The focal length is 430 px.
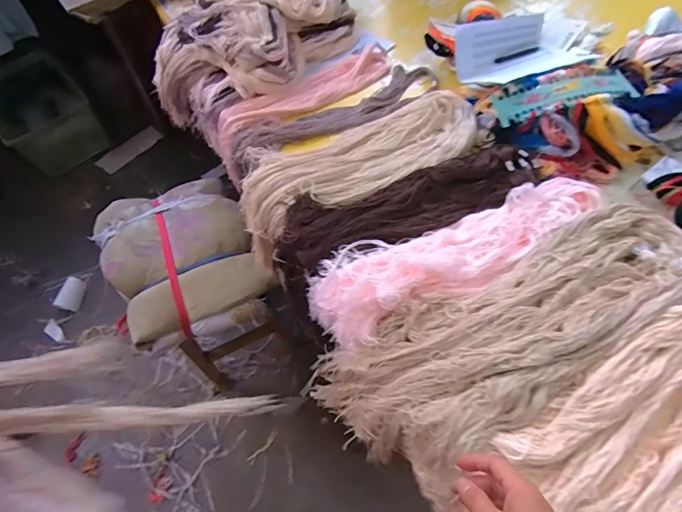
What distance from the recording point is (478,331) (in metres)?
0.61

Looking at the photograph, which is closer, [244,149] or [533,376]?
[533,376]

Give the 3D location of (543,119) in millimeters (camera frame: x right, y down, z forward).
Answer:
(363, -245, 779)

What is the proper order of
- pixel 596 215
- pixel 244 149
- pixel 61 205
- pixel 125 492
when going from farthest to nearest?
pixel 61 205 → pixel 125 492 → pixel 244 149 → pixel 596 215

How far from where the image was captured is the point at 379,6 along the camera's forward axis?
3.671 feet

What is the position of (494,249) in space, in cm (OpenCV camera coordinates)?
(24.9, -1.0, 70.3)

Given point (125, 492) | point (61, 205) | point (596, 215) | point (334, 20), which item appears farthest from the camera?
point (61, 205)

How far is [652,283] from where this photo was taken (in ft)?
2.06

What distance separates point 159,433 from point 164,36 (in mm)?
1020

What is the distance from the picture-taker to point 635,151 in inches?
31.53

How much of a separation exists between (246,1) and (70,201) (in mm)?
1050

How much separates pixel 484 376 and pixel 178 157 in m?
1.50

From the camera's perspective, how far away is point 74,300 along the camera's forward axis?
4.521 feet

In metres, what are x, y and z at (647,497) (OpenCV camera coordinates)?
(0.365, 0.288, 0.519)

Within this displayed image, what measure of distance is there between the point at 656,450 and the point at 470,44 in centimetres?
73.8

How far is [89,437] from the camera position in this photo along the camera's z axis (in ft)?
3.89

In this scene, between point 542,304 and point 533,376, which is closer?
point 533,376

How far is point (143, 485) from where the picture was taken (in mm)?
1155

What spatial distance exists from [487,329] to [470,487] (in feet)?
0.80

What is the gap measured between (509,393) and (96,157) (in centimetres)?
166.1

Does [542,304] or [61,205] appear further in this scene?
[61,205]

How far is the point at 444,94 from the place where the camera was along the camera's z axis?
86.8cm

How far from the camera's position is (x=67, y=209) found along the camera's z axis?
1.54 m
